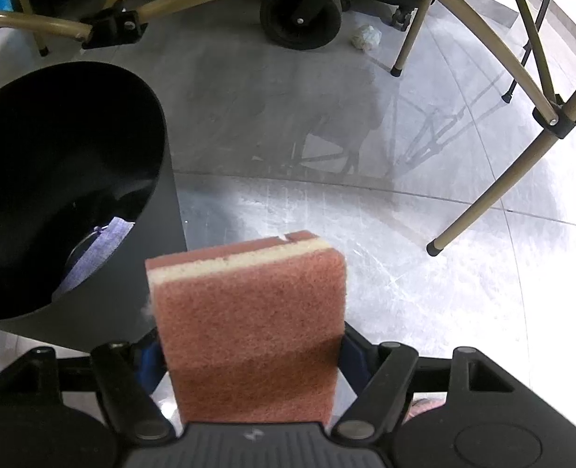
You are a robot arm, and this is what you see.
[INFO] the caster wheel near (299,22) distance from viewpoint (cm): 61.2
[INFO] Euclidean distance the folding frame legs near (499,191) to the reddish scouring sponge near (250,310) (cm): 37.4
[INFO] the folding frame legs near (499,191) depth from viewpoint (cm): 35.8
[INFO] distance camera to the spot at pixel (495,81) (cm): 80.3
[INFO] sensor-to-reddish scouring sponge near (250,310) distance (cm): 10.5
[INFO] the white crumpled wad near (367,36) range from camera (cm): 68.5
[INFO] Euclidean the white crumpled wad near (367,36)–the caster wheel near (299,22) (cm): 17.4
